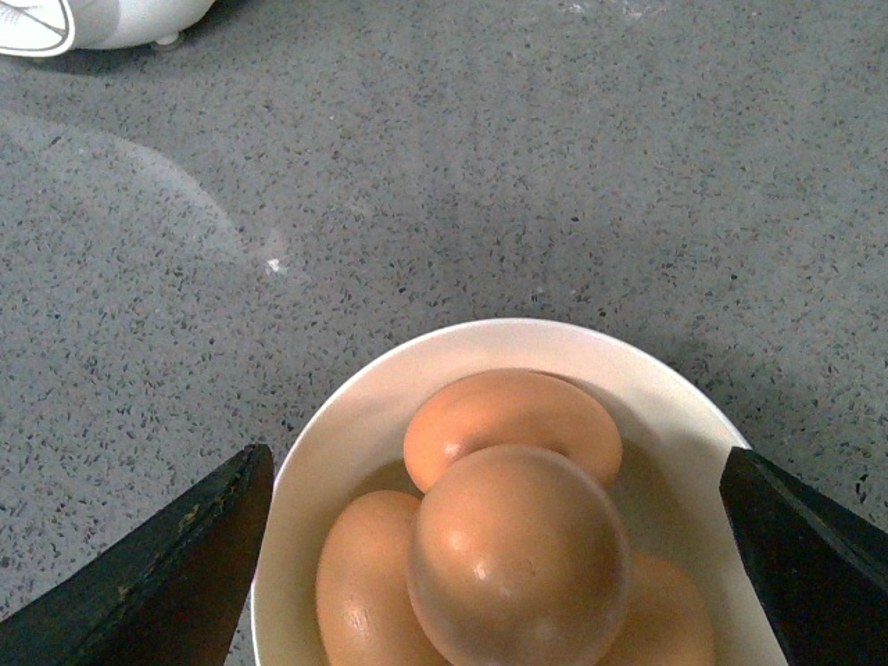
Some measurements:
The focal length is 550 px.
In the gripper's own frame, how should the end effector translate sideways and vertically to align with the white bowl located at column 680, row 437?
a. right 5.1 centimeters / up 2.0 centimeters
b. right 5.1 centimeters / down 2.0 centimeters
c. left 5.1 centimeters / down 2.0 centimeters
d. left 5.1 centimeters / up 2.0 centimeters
b. right 5.1 centimeters / down 2.0 centimeters
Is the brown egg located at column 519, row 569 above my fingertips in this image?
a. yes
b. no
b. no
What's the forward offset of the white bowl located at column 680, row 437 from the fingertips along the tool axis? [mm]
31 millimeters
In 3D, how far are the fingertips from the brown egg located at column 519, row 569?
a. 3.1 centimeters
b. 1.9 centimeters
b. 1.9 centimeters
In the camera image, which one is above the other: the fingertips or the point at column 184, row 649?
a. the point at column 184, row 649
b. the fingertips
b. the fingertips
